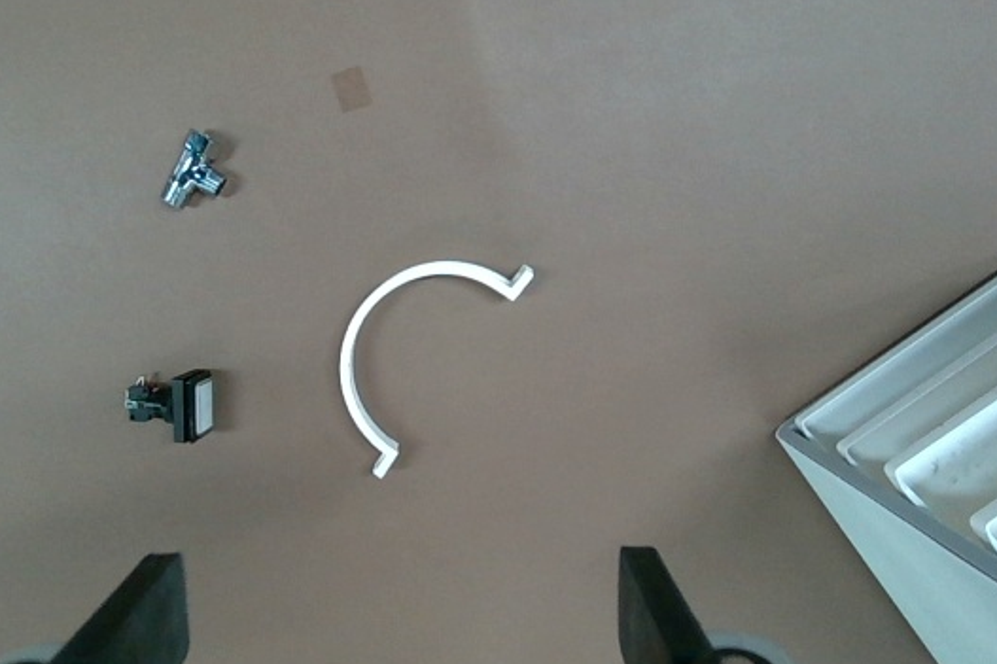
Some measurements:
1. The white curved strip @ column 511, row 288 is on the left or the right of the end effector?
Right.
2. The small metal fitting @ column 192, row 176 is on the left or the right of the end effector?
Left.
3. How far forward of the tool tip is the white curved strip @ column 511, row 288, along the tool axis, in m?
0.392 m forward.
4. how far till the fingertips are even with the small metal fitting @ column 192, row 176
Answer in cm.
Around 38.3 cm forward.
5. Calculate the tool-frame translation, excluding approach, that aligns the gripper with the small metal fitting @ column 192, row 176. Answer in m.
The gripper should go 0.181 m left and 0.111 m up.
